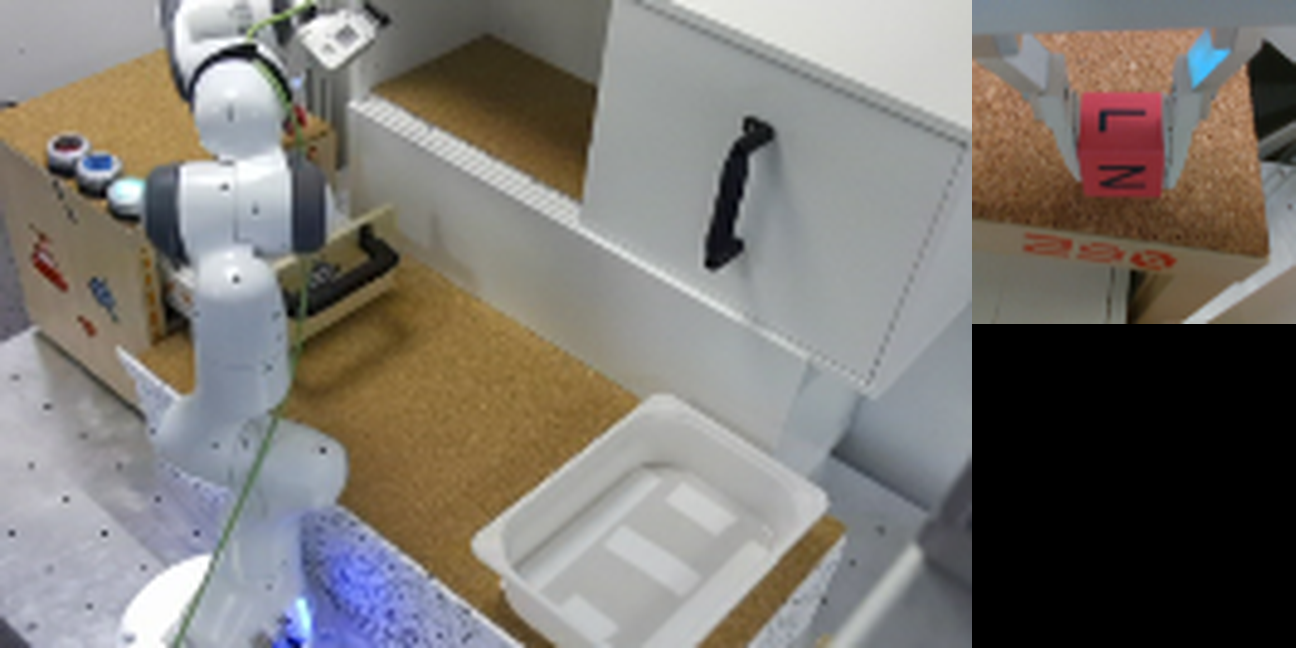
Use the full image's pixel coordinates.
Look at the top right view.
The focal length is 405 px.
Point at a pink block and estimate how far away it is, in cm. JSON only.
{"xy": [1120, 144], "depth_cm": 18.7}
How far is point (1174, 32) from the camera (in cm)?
28.7
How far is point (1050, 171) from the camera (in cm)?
20.9
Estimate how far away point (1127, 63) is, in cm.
26.2
